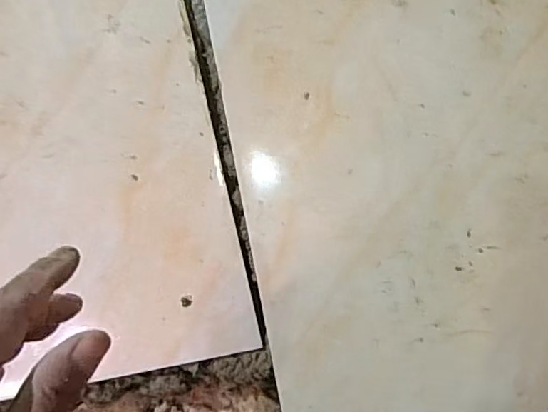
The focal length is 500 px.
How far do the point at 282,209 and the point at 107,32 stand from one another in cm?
24.7

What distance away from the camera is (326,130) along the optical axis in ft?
1.578

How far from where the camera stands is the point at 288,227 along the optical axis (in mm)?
489

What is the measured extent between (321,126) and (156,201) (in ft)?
0.593

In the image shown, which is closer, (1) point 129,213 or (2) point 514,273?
(2) point 514,273

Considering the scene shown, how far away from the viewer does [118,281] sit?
0.527 metres

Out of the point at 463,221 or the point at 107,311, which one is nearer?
the point at 463,221

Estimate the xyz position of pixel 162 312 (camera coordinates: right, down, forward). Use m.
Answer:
(-0.109, 0.108, 0.523)

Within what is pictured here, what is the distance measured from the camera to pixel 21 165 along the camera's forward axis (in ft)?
1.800

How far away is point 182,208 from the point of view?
0.512 m

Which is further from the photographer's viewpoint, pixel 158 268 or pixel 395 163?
pixel 158 268

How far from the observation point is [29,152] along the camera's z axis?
1.796 ft

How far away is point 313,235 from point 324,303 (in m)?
0.067

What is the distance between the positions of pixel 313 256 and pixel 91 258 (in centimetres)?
22.1

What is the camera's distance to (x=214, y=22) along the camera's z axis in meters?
0.503

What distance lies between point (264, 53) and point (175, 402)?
1.295ft

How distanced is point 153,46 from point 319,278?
0.280 m

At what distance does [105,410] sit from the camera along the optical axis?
600mm

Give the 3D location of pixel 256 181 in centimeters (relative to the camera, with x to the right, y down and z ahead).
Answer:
(-1.4, -2.3, 49.4)

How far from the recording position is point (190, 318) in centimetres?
51.9

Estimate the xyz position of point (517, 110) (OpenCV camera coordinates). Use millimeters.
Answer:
(233, -91, 444)
